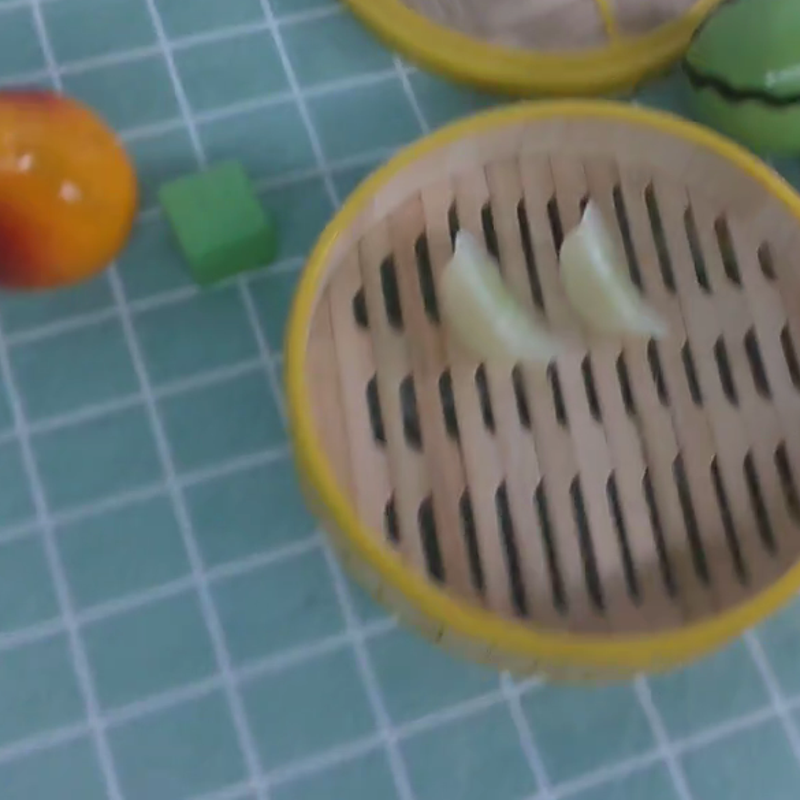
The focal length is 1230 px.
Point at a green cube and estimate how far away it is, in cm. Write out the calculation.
Pixel: (227, 237)
Endpoints: (198, 173), (241, 270)
Apparent size = sqrt((241 - 198)**2 + (270 - 173)**2) = 106 px
Real size ~ 4.2 cm
Depth = focal length * real size / apparent size = 1230 * 4.2 / 106 = 48.7 cm
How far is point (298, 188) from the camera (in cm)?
52.8
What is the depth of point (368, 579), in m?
0.435
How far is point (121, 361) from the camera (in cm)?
49.4
